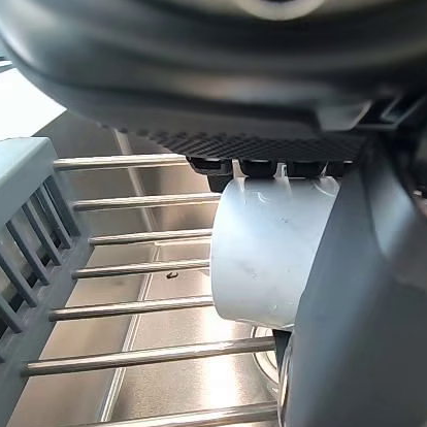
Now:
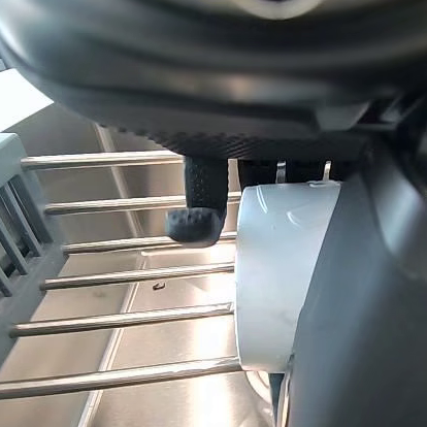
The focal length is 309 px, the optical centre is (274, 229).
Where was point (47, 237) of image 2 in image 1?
[76, 231]
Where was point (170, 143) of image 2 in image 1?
on the gripper
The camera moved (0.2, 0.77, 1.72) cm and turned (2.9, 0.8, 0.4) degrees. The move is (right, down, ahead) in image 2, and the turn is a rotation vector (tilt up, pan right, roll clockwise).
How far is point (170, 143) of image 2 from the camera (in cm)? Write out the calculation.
Match in image 1: it moves with the camera, so can't triangulate
Depth ~ 6.7 cm
